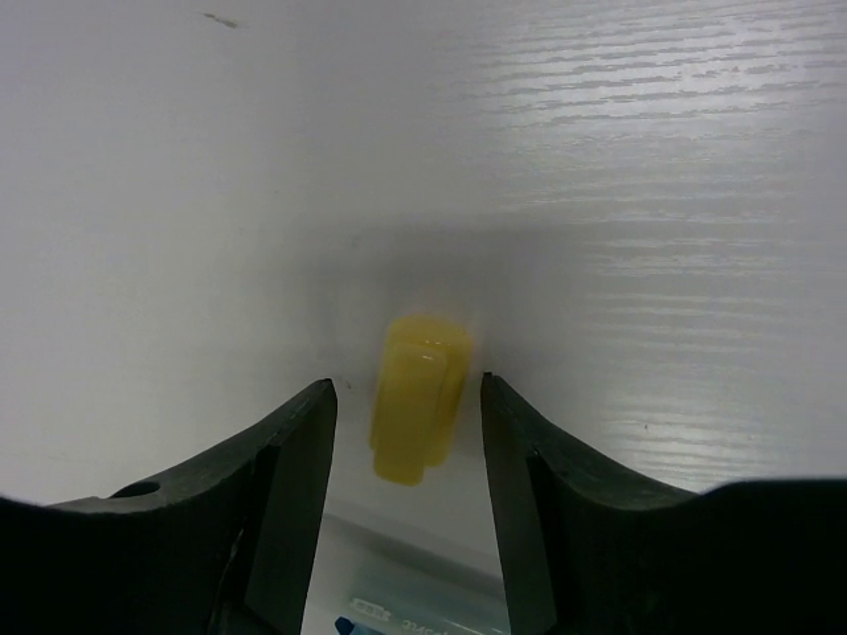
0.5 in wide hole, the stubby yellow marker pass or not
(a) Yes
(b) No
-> b
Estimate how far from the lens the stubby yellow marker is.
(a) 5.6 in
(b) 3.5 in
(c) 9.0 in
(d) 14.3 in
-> a
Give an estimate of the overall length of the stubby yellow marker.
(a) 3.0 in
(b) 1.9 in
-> b
